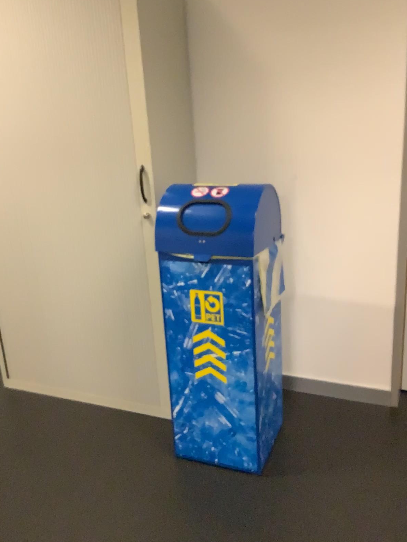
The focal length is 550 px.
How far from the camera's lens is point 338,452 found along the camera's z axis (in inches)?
88.1

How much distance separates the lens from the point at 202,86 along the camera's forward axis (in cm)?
240

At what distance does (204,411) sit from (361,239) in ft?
3.21

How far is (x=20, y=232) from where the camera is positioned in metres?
2.54

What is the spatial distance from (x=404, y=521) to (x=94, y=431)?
1.30m

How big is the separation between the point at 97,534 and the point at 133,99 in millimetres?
1576

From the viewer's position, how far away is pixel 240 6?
2234mm

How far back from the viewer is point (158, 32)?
7.03ft

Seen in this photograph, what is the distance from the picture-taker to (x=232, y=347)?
200cm

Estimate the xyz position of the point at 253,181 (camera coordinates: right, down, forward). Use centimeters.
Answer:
(22, -40, 245)

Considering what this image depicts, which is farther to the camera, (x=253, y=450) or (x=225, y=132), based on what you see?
(x=225, y=132)

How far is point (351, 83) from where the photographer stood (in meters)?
2.18

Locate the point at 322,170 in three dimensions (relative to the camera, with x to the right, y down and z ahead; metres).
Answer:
(0.51, -0.43, 2.33)

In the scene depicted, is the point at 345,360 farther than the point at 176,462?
Yes

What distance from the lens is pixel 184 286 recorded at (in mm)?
2005

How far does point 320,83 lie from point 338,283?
33.9 inches

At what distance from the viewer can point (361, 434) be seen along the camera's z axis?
2347mm

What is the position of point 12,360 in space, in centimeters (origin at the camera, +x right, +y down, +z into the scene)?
(-99, 46, 284)

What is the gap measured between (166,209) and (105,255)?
523 millimetres

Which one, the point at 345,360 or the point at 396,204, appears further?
the point at 345,360

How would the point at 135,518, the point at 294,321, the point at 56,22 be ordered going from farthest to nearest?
the point at 294,321 > the point at 56,22 > the point at 135,518

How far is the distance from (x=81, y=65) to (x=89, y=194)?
51cm

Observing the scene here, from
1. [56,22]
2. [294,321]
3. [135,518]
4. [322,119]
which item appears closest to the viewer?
[135,518]
